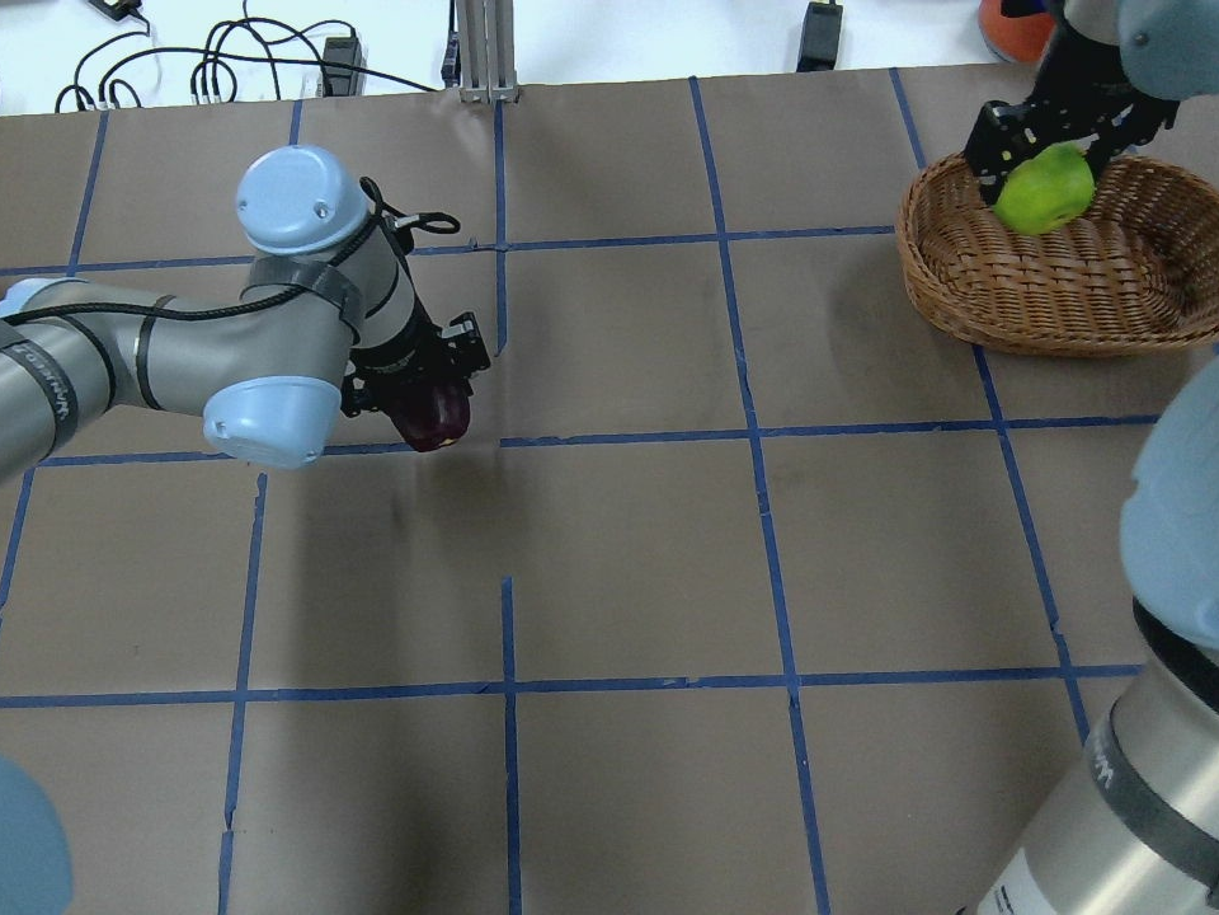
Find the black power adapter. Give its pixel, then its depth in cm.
(337, 81), 116.9 cm
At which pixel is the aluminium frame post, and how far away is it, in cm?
(486, 36), 98.1 cm
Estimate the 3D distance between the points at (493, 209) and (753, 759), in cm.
63.0
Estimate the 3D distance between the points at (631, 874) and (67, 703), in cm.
51.5
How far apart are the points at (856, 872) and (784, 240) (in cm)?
62.0
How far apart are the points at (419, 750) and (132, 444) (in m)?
0.427
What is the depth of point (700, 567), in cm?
82.4
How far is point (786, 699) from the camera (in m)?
0.767
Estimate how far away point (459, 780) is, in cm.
75.4
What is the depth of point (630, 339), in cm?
92.7
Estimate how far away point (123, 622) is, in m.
0.830
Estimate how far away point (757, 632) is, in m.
0.796
